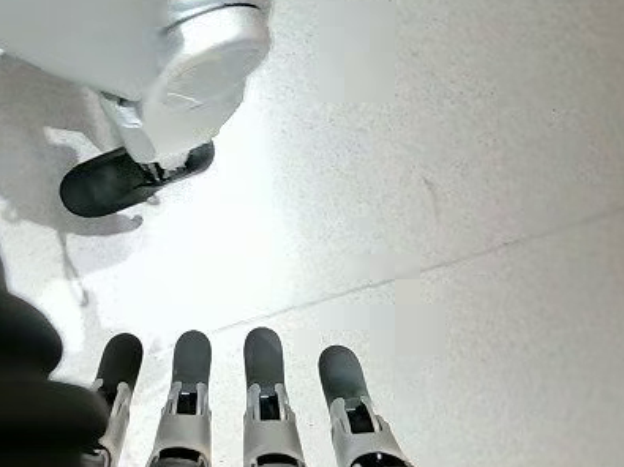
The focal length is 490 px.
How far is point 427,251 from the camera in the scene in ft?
2.245

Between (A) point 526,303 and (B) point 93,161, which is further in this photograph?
(A) point 526,303

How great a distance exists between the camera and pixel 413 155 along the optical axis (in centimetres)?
67.4

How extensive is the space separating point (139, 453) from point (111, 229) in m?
0.268

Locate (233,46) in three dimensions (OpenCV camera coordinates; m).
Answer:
(-0.040, -0.093, 0.247)

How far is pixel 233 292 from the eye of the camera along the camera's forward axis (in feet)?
1.948

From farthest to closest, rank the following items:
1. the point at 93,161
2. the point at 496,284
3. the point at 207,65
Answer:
1. the point at 496,284
2. the point at 93,161
3. the point at 207,65

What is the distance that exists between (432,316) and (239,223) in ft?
0.924

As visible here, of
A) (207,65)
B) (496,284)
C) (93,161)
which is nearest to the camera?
(207,65)

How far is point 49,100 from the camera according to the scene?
52.2 cm

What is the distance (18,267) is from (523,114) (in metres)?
0.661

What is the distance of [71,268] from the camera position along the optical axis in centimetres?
52.7

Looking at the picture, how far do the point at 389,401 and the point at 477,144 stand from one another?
350 mm

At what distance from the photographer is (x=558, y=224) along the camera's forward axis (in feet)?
2.462

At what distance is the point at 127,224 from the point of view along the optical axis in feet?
1.804

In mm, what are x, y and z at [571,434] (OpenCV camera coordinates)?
(338, 275, 763)

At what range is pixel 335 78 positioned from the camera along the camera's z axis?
63.6cm

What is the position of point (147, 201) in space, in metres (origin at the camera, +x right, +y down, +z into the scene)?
(-0.193, -0.039, 0.558)

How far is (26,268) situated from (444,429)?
22.24 inches

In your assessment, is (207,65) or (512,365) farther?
(512,365)

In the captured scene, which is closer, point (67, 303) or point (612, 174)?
point (67, 303)

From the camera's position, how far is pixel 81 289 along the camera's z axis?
53.1 cm

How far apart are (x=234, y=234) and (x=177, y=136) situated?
260mm
